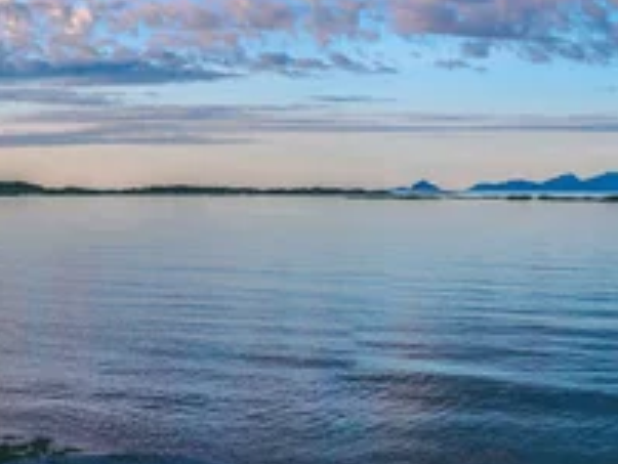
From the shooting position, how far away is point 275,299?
165ft

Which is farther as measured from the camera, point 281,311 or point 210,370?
point 281,311

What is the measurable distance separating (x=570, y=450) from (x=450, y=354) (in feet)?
38.3

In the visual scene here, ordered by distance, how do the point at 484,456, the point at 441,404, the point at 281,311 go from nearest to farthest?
the point at 484,456 → the point at 441,404 → the point at 281,311

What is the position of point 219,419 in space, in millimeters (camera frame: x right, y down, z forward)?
(-2082, 4343, 25045)

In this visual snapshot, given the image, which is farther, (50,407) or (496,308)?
(496,308)

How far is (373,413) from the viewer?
2603cm

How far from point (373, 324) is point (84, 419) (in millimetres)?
18793

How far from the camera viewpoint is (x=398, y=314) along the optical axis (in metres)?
45.1

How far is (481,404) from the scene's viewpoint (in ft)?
89.8

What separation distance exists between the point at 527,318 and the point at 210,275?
2332 centimetres

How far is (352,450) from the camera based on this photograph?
22664 millimetres

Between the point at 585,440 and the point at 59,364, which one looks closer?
the point at 585,440

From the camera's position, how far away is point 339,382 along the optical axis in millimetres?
29700

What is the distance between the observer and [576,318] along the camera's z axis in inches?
1744

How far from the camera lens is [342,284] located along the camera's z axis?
58.4 m

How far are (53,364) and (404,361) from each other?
34.5ft

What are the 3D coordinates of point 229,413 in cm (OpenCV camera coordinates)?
(-191, 429, 2562)

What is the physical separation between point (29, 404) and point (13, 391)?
1684mm

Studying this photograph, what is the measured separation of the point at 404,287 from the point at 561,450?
3381 centimetres

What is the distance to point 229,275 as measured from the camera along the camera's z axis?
63.0m

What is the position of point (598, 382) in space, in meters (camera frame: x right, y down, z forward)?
(7.51, 3.99, 30.11)

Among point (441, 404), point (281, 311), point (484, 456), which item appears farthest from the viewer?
point (281, 311)
